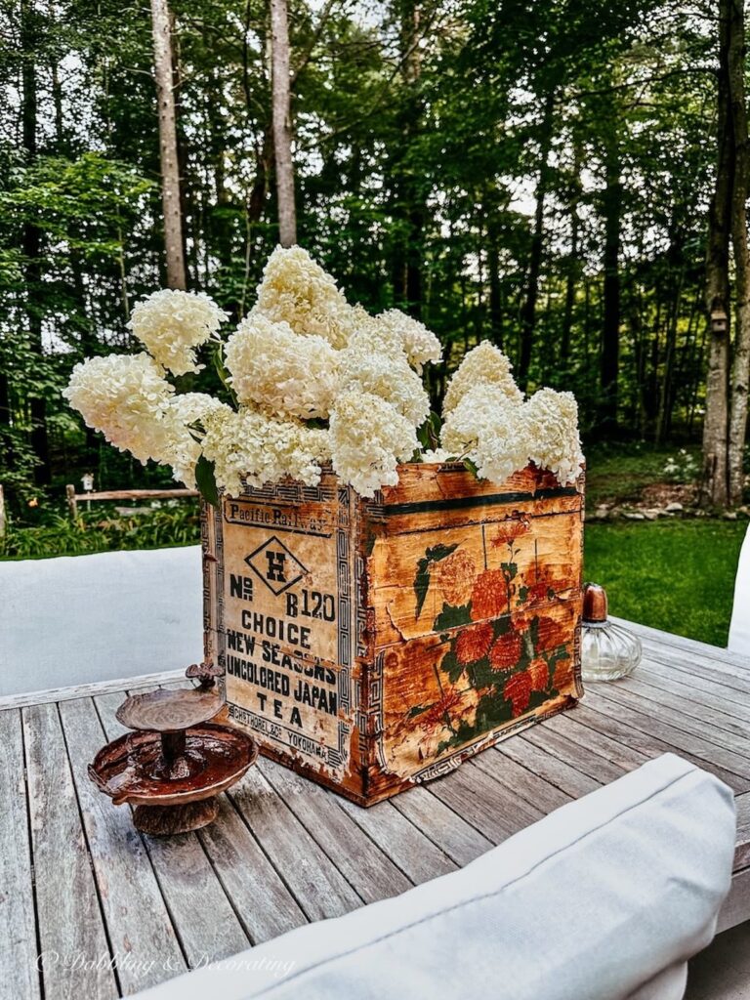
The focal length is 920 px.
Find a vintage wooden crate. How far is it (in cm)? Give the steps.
Position in the image: (395, 620)
Edge pixels: (206, 653), (578, 587)
Apparent size = sqrt((578 - 206)^2 + (653 - 587)^2) = 378 px
Actual size: about 51.2 cm
Depth = focal length * actual size / apparent size = 920 * 51.2 / 378 = 124.6 cm
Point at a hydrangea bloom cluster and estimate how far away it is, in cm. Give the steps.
Position in the image: (316, 391)
Edge pixels: (76, 367), (576, 419)
Apparent size = sqrt((576 - 76)^2 + (419 - 367)^2) = 503 px
Actual size: about 65.7 cm
Depth = focal length * actual size / apparent size = 920 * 65.7 / 503 = 120.2 cm
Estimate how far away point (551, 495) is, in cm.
141.6
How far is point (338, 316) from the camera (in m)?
1.330
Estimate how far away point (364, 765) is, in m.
1.150
